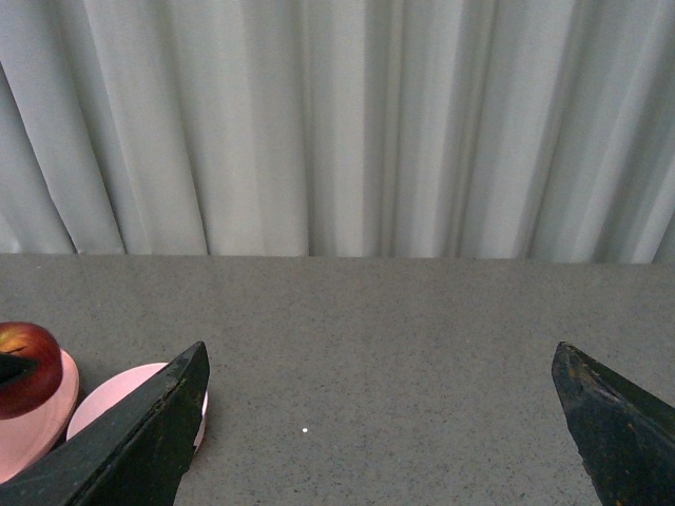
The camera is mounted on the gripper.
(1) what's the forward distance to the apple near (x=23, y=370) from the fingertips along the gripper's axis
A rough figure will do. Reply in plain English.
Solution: The forward offset of the apple near (x=23, y=370) from the gripper's fingertips along the gripper's axis is 14 cm.
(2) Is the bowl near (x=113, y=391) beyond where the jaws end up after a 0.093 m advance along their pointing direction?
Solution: Yes.
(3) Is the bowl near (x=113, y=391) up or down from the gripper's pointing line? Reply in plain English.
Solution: In the tool frame, pointing straight at the bowl near (x=113, y=391) requires the gripper to move down.
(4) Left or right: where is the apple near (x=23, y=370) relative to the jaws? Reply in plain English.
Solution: The apple near (x=23, y=370) is positioned to the gripper's left.
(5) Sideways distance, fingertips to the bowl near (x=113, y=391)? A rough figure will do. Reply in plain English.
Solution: The side offset from the fingertips to the bowl near (x=113, y=391) works out to 23 cm to the left.
